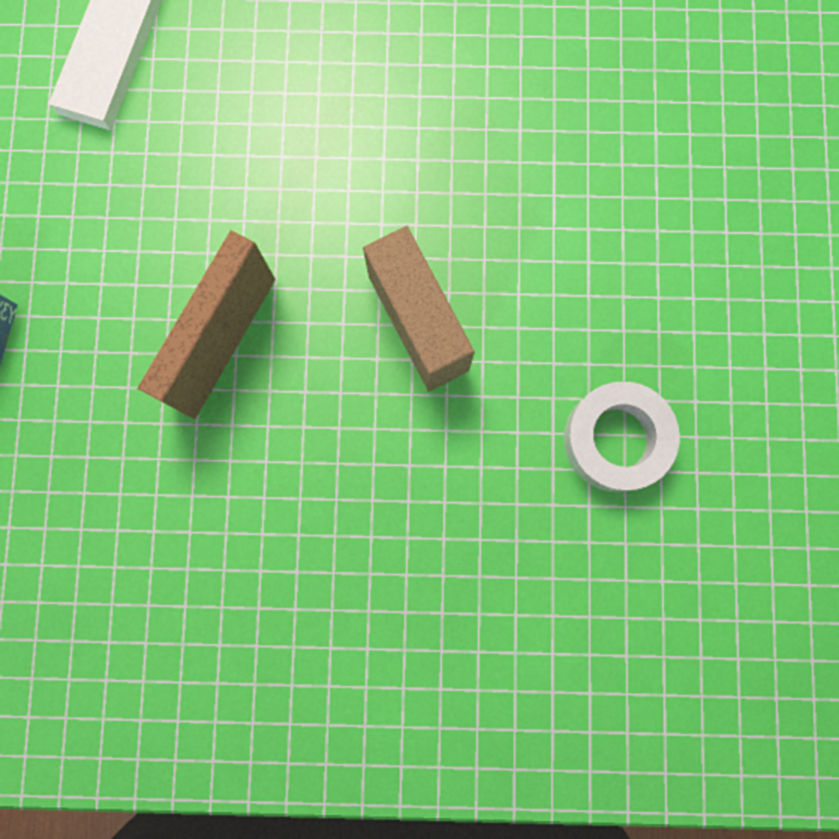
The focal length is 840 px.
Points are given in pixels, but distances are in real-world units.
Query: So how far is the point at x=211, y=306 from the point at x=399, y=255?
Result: 9 centimeters
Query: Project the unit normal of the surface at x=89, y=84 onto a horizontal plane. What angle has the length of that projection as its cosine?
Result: 90°
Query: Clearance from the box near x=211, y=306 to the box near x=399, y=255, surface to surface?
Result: 5 centimeters
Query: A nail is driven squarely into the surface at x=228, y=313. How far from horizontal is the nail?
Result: 0°
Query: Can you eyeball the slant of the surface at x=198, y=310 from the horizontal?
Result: 0°
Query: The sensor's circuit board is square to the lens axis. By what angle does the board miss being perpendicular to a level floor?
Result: 82°
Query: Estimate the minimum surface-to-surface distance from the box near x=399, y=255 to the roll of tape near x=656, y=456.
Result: 6 centimeters
